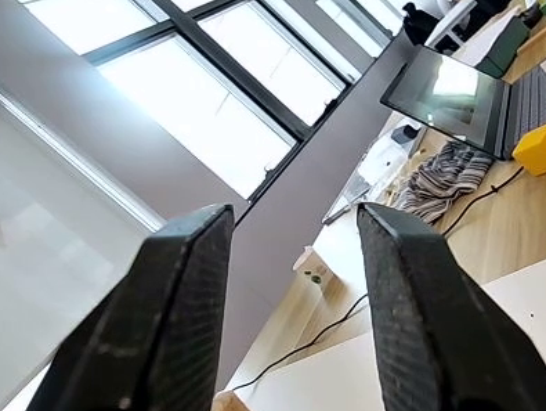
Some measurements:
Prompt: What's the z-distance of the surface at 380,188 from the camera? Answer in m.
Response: 1.161m

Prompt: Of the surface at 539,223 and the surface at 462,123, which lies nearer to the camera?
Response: the surface at 539,223

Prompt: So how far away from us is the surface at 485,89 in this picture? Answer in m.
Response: 0.909m

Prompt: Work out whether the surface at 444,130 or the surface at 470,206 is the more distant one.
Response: the surface at 444,130

